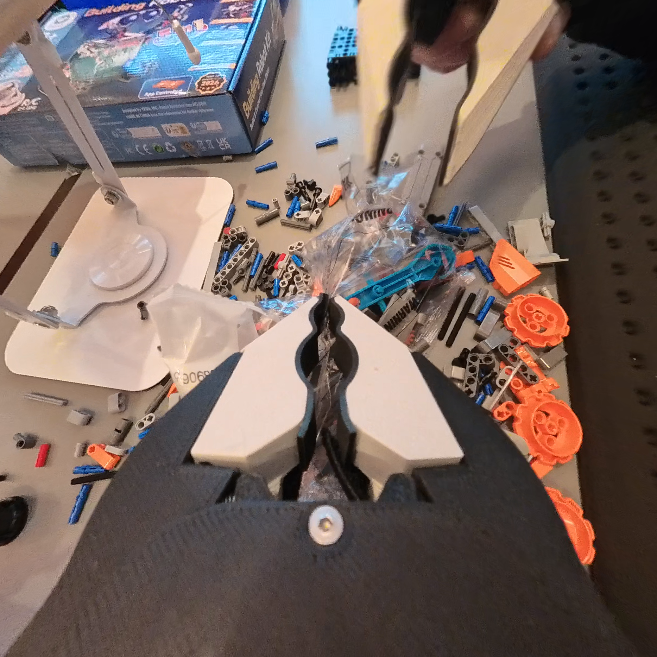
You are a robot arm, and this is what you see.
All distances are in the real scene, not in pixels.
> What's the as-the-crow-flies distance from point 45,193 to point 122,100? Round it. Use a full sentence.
In the real scene, point 45,193 and point 122,100 are separated by 0.16 metres, point to point.
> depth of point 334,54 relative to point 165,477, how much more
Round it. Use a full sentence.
The front-to-back separation from point 165,477 back to point 334,54 is 0.26 metres.
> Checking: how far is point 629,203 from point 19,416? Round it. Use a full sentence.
The vector from point 629,203 to point 19,416 has a length of 0.50 metres.
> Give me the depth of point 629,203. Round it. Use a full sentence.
The depth of point 629,203 is 0.21 metres.
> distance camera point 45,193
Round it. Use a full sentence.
The camera depth at point 45,193 is 0.33 metres.
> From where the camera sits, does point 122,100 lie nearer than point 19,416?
no
